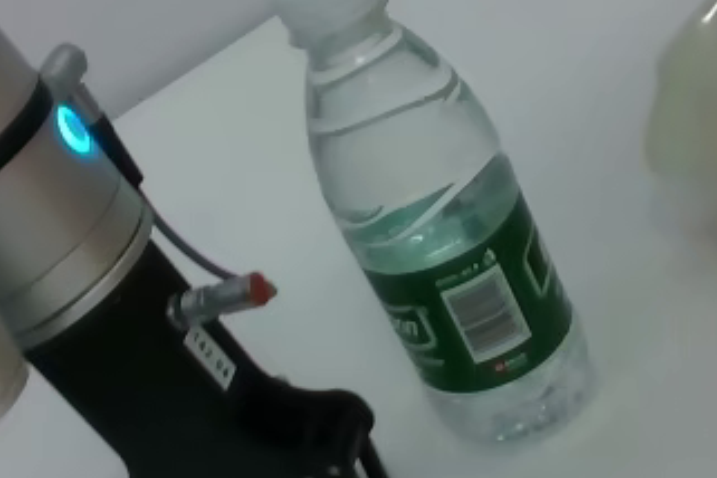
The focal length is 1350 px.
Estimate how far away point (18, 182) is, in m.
0.329
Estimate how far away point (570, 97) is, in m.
0.663
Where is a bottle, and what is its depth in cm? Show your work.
Location: (425, 199)
Opposite edges: (342, 234), (502, 154)
Span in the image = sqrt((502 - 342)^2 + (234 - 154)^2) = 179 px
Physical span: about 5.7 cm
Depth = focal length * physical span / span in the image = 1350 * 5.7 / 179 = 43.0 cm
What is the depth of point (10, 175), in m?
0.327
